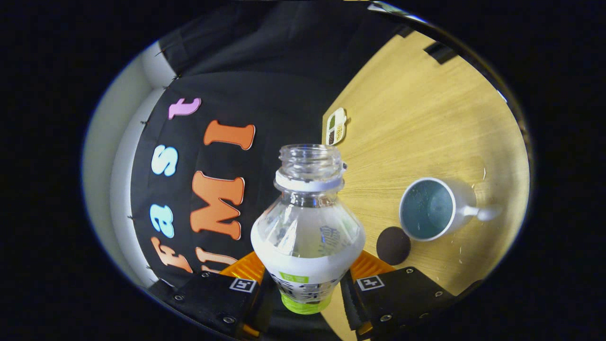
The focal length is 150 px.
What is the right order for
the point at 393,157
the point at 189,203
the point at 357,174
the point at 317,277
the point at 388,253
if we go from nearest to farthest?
the point at 317,277
the point at 388,253
the point at 393,157
the point at 357,174
the point at 189,203

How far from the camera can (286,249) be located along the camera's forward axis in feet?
0.23

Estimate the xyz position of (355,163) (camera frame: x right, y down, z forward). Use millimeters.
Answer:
(150, -49, 467)

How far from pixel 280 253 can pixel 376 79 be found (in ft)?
1.91

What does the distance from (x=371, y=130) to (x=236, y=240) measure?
0.79m

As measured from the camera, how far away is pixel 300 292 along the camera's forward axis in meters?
0.08

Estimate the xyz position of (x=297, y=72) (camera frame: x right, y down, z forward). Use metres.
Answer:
(-0.066, -0.820, 0.831)

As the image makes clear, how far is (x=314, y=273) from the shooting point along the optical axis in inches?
2.57

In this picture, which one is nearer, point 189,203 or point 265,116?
point 189,203

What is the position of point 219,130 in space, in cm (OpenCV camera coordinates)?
(-48.6, -29.3, 72.6)

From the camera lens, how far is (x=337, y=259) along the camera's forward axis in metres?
0.07

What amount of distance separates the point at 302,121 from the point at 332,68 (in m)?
0.50

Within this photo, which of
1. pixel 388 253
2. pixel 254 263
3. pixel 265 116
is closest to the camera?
pixel 254 263

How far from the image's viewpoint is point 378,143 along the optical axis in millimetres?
380

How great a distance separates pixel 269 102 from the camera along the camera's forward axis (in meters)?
0.81

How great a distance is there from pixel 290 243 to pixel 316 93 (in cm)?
106.1

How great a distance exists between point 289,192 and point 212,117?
94.7cm

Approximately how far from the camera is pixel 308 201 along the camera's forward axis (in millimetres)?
77

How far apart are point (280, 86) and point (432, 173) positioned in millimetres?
1004

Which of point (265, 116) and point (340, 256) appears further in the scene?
point (265, 116)

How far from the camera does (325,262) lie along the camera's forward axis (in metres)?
0.07

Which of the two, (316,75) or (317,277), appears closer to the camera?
(317,277)

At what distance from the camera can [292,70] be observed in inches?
32.24
